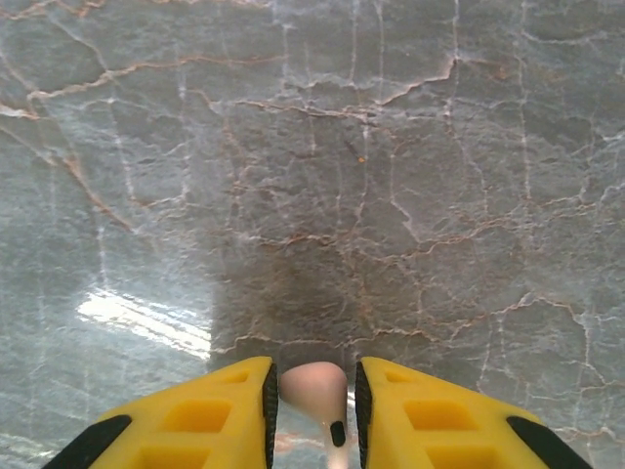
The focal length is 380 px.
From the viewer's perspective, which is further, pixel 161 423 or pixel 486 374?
pixel 486 374

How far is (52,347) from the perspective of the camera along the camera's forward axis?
0.098 m

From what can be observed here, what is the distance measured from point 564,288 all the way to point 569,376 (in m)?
0.024

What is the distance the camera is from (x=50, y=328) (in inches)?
3.81

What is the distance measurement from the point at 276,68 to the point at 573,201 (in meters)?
0.075

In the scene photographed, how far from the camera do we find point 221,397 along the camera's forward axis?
70 millimetres

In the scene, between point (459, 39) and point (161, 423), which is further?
point (459, 39)

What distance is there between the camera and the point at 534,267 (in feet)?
0.303

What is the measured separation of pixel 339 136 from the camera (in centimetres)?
8.7

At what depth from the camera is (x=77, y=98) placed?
8.6 centimetres

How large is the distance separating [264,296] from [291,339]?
1.3 cm

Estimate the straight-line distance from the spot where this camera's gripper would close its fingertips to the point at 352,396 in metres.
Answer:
0.013

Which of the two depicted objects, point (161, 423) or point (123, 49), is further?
point (123, 49)

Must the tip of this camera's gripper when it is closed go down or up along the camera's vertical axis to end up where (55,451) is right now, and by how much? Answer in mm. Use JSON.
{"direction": "down", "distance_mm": 25}

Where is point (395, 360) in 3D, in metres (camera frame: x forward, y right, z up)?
(0.097, 0.020, -0.033)

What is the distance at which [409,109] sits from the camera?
0.086 m

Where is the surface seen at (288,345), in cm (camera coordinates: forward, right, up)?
(9.7, -0.7, -2.9)

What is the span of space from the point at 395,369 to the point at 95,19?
100mm

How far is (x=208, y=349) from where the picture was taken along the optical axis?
0.320 ft

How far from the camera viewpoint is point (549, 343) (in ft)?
0.315

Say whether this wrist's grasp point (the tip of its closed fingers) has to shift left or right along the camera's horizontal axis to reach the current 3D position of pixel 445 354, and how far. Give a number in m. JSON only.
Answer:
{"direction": "right", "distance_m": 0.033}

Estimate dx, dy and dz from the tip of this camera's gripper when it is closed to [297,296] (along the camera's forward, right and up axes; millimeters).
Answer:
(1, -5, 19)

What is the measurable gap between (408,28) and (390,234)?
4.6 cm

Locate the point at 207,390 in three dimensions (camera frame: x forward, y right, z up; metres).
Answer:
(0.072, -0.021, -0.030)

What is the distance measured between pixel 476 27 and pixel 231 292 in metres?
0.082
